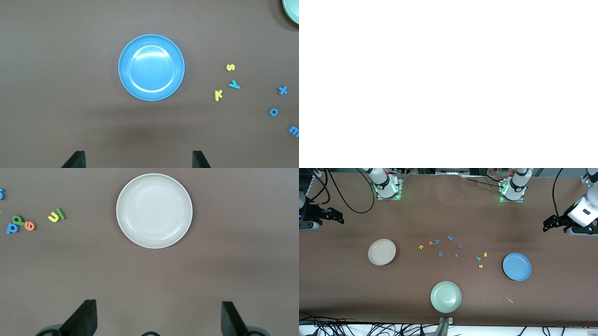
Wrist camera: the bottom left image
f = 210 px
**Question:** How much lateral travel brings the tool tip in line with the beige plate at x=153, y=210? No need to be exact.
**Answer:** left by 4 cm

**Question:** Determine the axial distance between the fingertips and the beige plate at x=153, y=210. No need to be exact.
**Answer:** 42 cm

